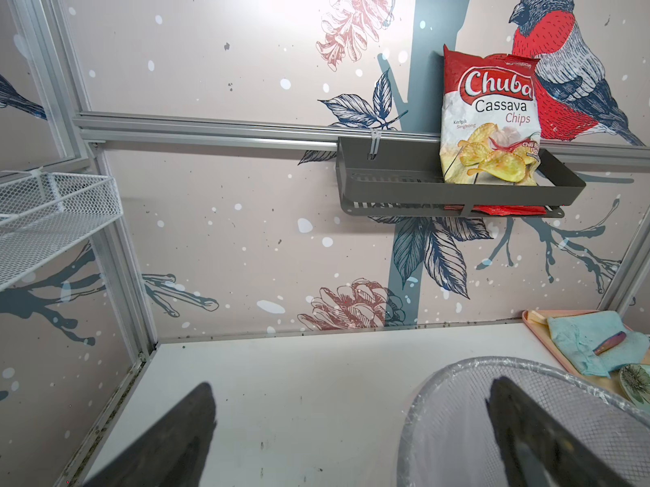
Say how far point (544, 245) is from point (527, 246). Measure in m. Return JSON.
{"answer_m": 0.047}
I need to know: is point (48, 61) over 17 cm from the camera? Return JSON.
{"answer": true}
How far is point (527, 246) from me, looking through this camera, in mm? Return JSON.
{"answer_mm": 646}
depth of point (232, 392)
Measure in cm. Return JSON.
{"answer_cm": 52.3}
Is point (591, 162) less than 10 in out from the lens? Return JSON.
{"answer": false}
